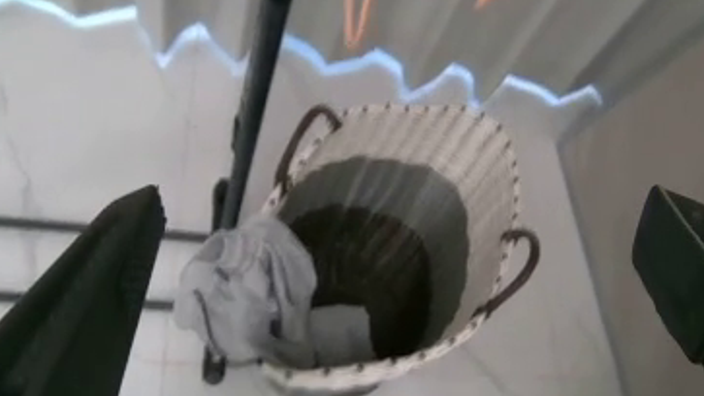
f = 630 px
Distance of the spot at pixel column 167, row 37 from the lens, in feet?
around 5 ft
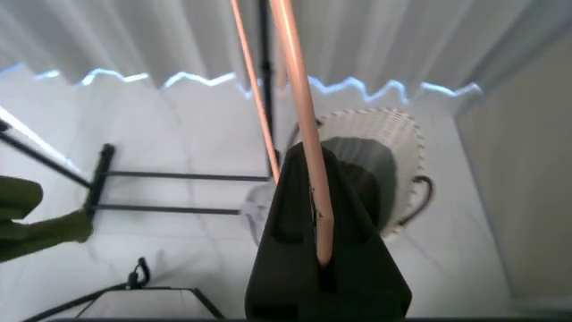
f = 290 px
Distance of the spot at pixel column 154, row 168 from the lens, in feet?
around 4 ft
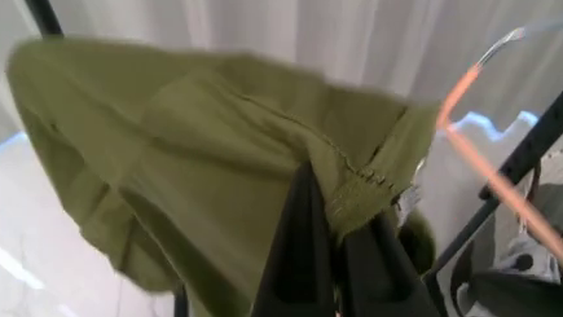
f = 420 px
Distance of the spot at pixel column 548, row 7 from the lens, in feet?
around 4 ft
